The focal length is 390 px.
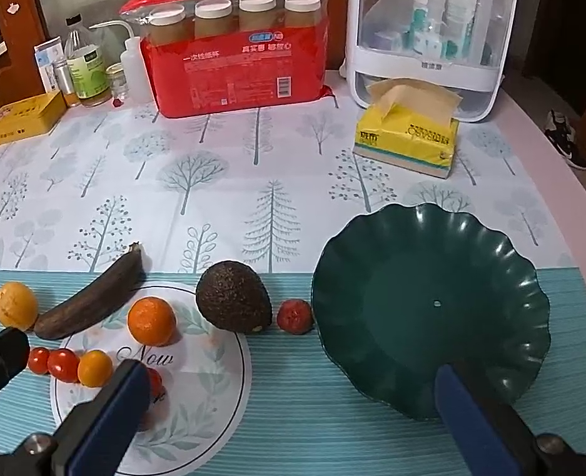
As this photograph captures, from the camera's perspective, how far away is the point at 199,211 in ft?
1.479

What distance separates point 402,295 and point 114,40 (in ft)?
2.211

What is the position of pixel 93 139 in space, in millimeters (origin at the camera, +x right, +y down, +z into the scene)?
(-343, -173, 581)

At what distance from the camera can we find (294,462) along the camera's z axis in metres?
0.263

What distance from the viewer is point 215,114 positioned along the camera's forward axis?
0.606 m

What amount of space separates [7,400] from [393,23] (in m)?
0.695

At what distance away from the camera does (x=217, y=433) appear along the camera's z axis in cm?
28.0

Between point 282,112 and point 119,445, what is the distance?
578mm

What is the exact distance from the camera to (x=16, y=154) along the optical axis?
1.906ft

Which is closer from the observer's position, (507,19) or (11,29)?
(507,19)

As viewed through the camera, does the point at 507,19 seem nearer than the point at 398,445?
No

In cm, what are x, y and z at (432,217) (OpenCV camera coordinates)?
(15.5, -2.3, 40.5)

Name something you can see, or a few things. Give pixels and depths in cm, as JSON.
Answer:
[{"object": "plate", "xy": [429, 308], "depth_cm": 34.9}]

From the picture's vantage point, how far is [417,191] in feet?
1.535

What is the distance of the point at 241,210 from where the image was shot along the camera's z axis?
45.1 centimetres

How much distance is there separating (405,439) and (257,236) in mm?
260

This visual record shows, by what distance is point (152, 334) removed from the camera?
0.314m

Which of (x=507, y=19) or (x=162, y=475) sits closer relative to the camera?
(x=162, y=475)
